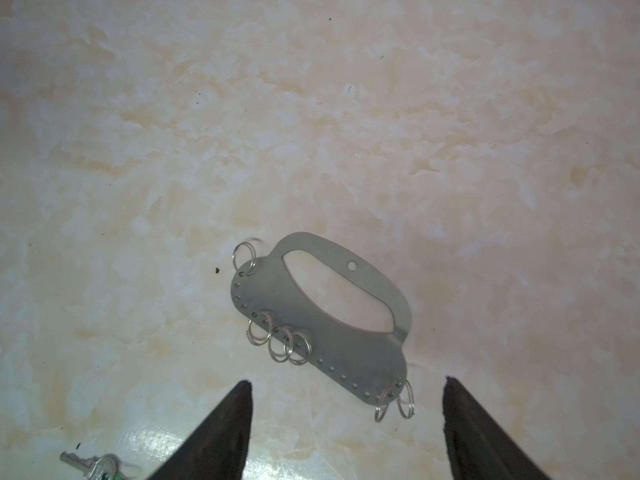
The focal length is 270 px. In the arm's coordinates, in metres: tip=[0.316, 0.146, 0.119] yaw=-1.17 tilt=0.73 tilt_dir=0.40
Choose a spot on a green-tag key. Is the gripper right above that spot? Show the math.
Green-tag key: at (93, 465)
Spot straight below the gripper: (344, 353)
Gap right in the picture ≈ -0.174 m
Gap up in the picture ≈ -0.065 m
Picture right, in the arm's axes = (cos(yaw), sin(yaw)) = (cos(-1.17), sin(-1.17)) = (0.390, -0.921)
Picture up, in the arm's axes = (-sin(yaw), cos(yaw)) = (0.921, 0.390)
Move = gap right · picture right + gap up · picture up = -0.174 · (0.390, -0.921) + (-0.065) · (0.921, 0.390) = (-0.128, 0.135) m
Goal = tip + move = (0.316, 0.146) + (-0.128, 0.135) = (0.188, 0.281) m
Distance to move = √((-0.128)² + 0.135²) = 0.186 m
Lined up (within 0.02 m)? 0.186 ≥ 0.02, so no
